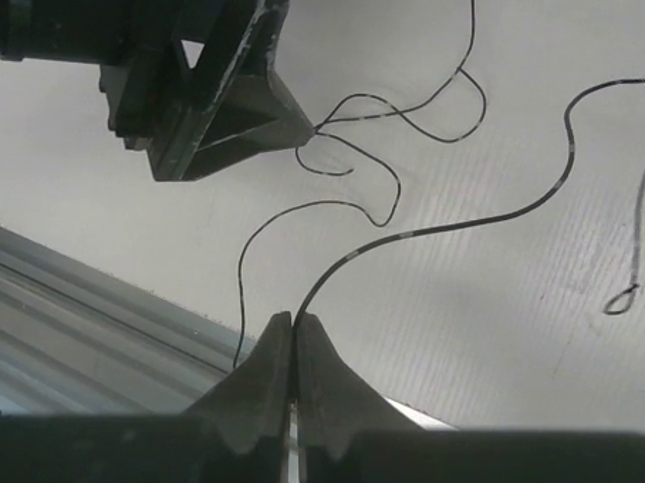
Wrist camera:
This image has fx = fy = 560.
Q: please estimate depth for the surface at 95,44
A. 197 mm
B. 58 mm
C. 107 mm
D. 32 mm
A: A
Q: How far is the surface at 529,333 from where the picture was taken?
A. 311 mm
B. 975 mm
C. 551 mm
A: A
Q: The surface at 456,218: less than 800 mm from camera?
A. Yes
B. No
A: A
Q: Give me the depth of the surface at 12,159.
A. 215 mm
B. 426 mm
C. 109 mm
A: B
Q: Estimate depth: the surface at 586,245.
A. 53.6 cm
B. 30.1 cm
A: B
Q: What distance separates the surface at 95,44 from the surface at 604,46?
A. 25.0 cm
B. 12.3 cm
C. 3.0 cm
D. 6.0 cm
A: A
